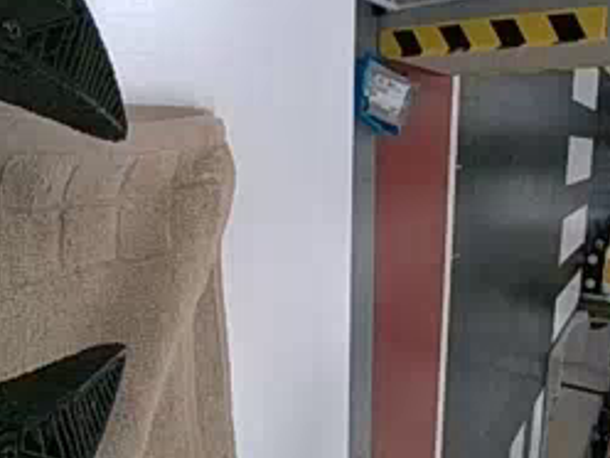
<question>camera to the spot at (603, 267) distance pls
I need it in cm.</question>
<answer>776.2cm.</answer>
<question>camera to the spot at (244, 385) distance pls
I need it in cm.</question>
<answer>36.6cm.</answer>
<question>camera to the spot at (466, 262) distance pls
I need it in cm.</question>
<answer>329.5cm.</answer>
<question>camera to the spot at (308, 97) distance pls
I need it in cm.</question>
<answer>39.4cm.</answer>
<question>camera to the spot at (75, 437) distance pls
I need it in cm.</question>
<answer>15.6cm.</answer>
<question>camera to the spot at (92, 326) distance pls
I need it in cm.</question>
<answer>25.1cm.</answer>
